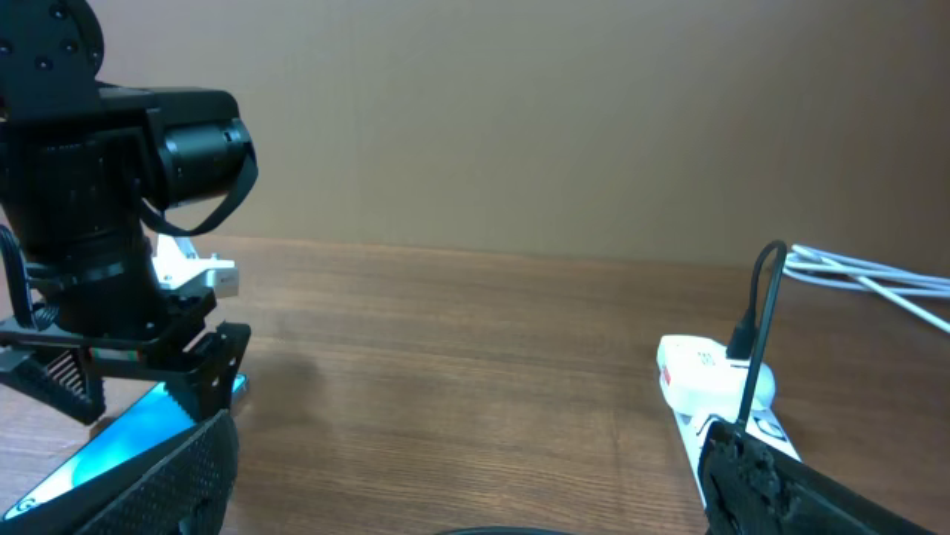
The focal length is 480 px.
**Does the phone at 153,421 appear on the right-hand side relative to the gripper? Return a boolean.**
false

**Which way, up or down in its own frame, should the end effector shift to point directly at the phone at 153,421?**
Shift down.

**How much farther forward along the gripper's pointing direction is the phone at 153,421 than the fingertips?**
Around 18.9 centimetres forward.

